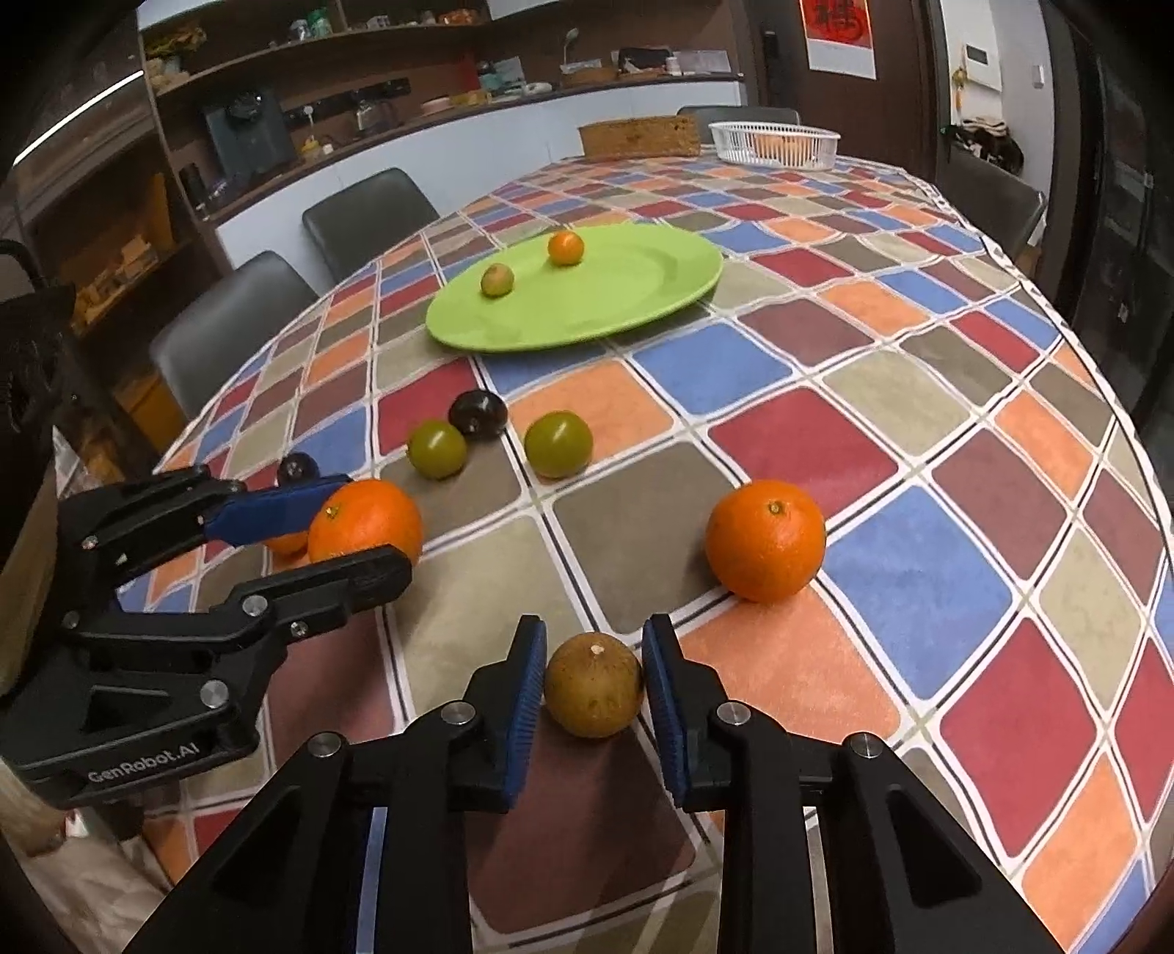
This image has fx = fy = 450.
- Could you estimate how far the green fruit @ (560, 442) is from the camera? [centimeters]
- 18.1 centimeters or so.
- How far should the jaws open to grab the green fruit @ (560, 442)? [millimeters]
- I'd say 28 millimeters.
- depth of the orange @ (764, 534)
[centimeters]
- Maybe 12.6 centimeters.
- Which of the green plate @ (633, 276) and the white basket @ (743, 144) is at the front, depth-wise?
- The green plate sits closer.
